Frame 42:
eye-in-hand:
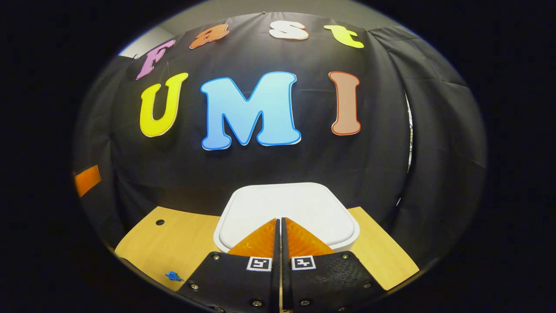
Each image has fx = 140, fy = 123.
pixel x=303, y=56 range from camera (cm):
38.7
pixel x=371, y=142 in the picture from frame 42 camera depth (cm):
50.3
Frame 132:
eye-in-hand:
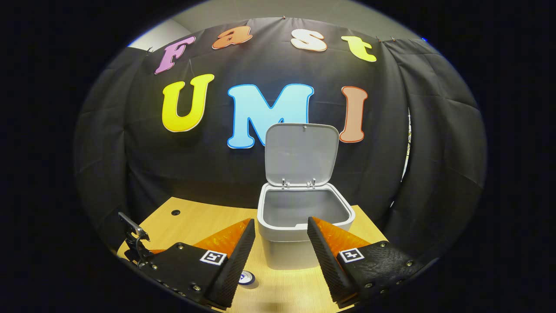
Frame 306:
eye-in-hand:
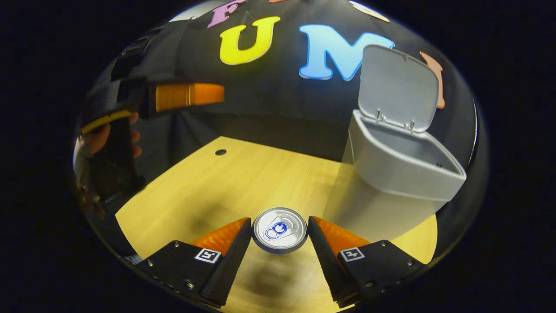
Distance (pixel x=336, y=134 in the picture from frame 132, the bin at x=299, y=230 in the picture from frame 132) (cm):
26.5
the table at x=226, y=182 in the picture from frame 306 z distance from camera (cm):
43.4
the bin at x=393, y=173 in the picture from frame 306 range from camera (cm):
9.3
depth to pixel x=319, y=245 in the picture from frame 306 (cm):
9.7
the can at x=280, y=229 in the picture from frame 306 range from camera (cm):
12.8
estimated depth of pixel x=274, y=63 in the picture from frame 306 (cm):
37.6
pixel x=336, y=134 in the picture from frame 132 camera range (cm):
32.5
